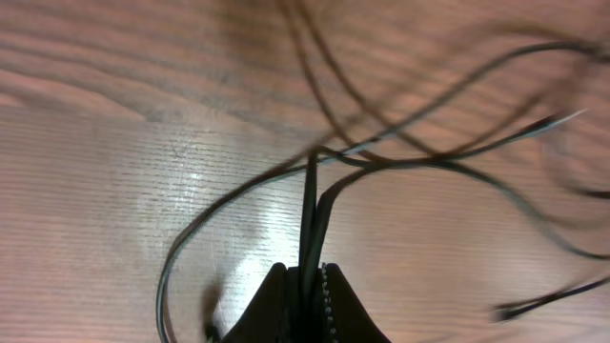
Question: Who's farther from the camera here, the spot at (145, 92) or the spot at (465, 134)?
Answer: spot at (465, 134)

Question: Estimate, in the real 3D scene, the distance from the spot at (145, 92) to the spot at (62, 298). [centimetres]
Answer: 15.8

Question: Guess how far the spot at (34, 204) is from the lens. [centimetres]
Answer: 18.3

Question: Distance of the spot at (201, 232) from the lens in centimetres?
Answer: 21.1

